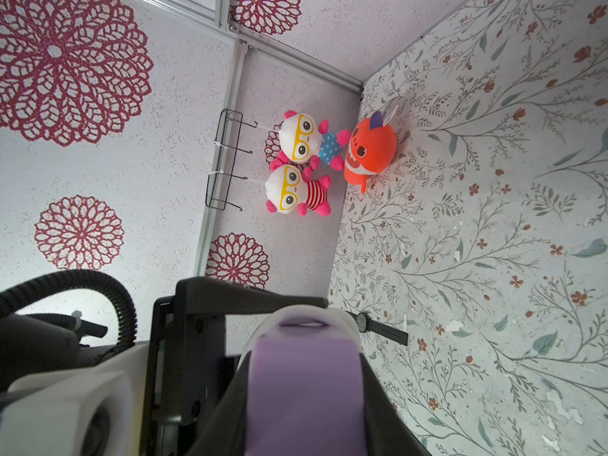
range the surface at 145,32 to the surface at 369,142: 24 in.
closer: the surface at 194,294 or the surface at 369,142: The surface at 194,294.
camera depth of the surface at 13,38: 21 in.
the surface at 145,32 observed depth: 24 in.
camera range to the surface at 117,127: 24 in.
depth to the surface at 386,326: 20 in.
